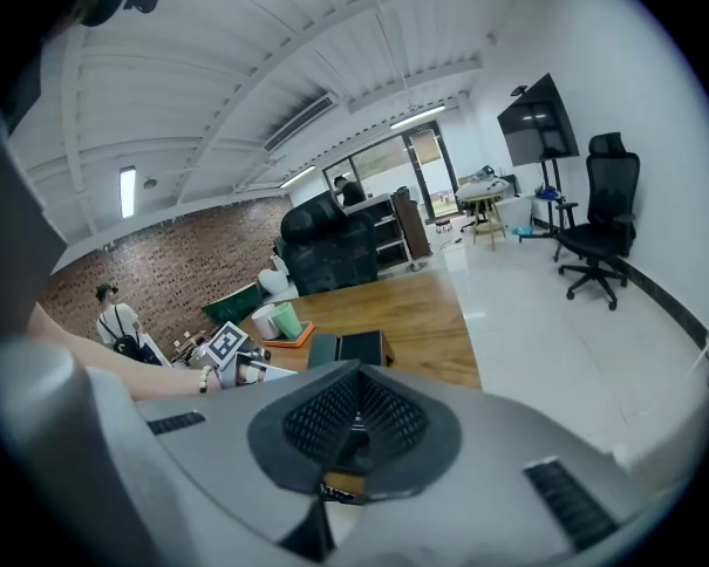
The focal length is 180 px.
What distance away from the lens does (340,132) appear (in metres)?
3.125

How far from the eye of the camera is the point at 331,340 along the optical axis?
0.291 metres

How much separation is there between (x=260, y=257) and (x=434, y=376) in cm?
456.0

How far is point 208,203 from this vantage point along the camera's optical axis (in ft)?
9.648

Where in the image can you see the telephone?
[346,349]

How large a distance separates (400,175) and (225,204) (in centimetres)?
418.7

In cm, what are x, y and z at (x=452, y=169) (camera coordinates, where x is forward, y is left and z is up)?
(324.0, -222.0, 256.8)

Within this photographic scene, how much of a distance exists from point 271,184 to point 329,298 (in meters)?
4.736

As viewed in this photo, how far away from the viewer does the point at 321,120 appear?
199.1cm

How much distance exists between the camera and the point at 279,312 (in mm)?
497

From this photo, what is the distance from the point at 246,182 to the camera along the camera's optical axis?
10.378 feet

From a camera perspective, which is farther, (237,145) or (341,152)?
(341,152)

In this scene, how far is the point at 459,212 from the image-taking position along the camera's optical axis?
3.691 metres

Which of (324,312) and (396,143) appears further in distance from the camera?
(396,143)

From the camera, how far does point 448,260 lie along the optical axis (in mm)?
2097

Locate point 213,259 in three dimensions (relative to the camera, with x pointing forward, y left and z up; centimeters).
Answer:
(303.5, 285.6, 46.7)

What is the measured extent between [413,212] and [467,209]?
1.444 metres

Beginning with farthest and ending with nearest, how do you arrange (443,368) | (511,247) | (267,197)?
(267,197) → (511,247) → (443,368)
